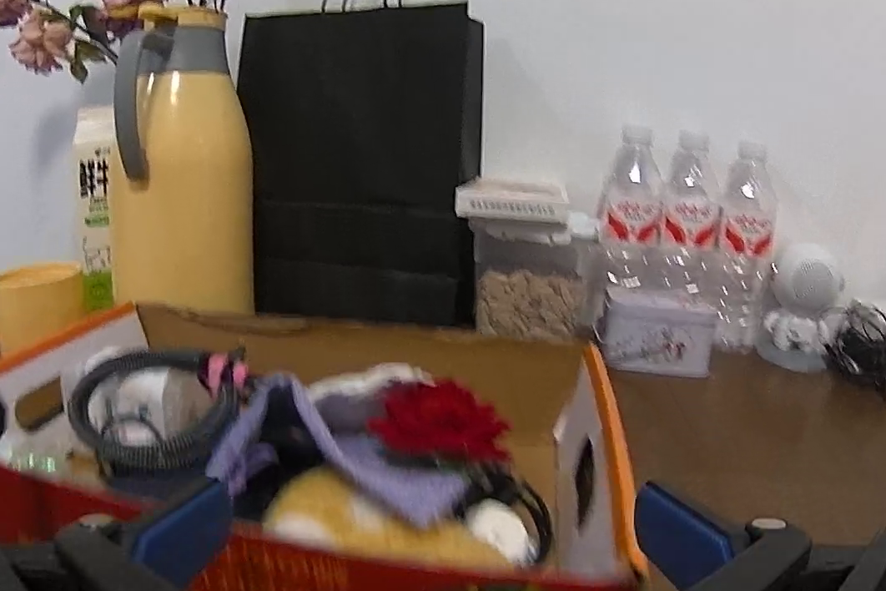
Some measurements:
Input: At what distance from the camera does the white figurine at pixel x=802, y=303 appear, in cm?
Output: 56.7 cm
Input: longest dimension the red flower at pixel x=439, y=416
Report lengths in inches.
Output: 2.1 in
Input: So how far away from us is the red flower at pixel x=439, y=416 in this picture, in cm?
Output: 24.8 cm
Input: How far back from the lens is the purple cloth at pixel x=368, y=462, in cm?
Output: 23.9 cm
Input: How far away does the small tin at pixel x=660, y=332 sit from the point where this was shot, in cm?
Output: 53.6 cm
